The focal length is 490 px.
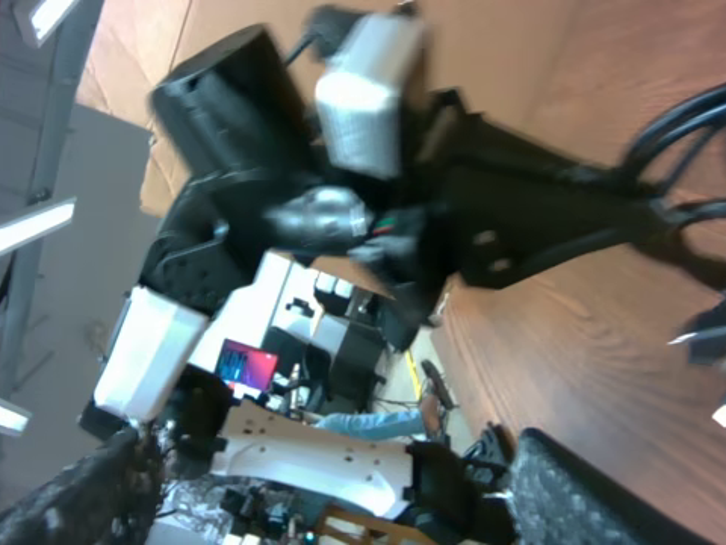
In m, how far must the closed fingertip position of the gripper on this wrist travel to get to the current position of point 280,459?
0.420

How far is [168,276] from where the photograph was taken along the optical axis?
29.0cm

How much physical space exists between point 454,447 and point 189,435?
1.501 feet

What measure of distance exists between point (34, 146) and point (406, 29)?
164.98 inches

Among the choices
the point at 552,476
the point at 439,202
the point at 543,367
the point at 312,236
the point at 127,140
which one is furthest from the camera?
the point at 127,140

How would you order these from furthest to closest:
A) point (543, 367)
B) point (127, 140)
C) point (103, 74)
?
point (127, 140)
point (103, 74)
point (543, 367)

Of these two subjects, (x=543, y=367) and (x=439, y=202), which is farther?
(x=543, y=367)

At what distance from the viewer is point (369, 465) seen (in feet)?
1.636

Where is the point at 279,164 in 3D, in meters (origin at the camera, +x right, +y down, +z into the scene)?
(-0.042, -0.054, 0.244)

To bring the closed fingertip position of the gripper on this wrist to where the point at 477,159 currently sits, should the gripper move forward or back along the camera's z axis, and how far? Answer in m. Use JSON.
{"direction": "forward", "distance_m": 0.104}

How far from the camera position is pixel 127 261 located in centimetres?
397.7

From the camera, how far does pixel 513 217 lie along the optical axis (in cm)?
19.1

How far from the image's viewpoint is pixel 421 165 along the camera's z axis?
0.677ft

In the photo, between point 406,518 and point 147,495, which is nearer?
point 147,495

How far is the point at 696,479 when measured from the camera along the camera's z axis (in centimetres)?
39.1

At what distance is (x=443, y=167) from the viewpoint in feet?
0.666

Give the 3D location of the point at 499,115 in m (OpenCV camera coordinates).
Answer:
(0.267, -0.307, 0.970)

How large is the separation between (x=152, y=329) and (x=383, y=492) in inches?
11.50

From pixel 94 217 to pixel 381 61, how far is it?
169.51 inches

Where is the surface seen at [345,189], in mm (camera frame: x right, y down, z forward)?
(-9, -39, 235)

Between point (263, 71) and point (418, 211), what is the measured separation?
0.103m

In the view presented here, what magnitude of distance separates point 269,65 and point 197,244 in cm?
10.7

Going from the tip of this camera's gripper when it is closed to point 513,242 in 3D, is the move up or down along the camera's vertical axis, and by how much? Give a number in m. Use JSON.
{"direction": "up", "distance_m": 0.046}

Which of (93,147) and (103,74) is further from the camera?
(93,147)

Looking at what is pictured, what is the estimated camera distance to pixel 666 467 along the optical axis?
0.418 meters

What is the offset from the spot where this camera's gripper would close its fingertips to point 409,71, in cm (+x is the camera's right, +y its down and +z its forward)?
(1.8, -9.9, 6.4)

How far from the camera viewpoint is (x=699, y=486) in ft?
1.267
